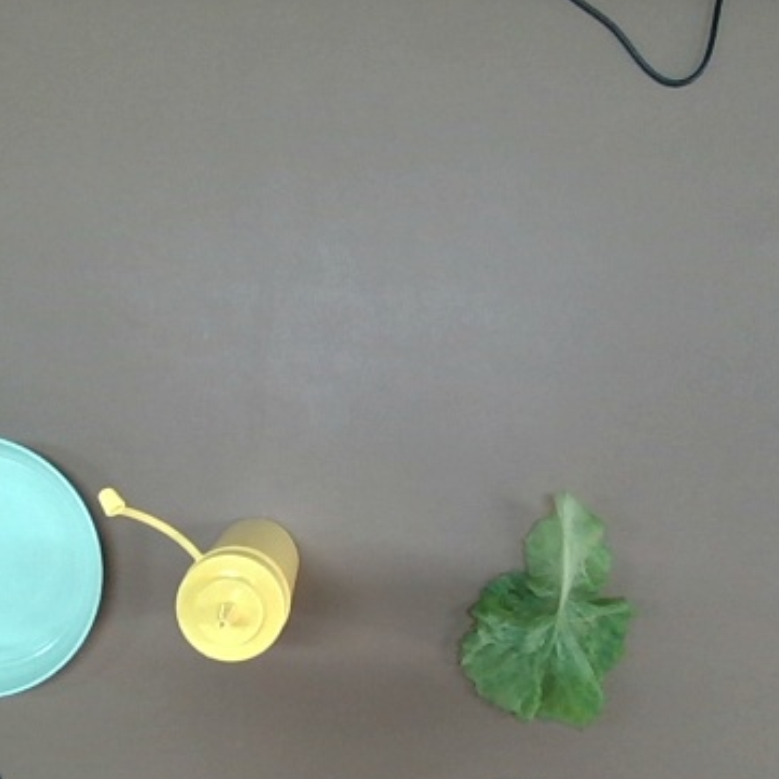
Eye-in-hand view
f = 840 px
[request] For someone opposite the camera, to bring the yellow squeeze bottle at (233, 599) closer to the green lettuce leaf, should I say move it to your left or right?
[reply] Left
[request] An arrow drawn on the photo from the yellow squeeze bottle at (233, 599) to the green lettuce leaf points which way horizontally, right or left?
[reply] Right
